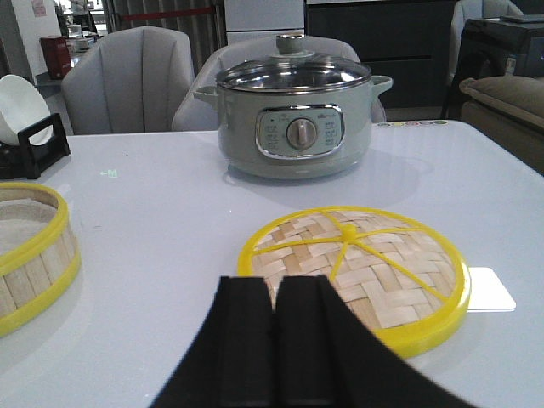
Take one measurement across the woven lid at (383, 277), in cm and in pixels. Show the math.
Physical span ≈ 21.5 cm
Endpoints: (265, 227), (465, 312)
Apparent span = √((465 − 265)² + (312 − 227)²) = 217 px
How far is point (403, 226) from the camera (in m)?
0.446
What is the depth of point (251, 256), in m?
0.418
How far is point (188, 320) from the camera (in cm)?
37.1
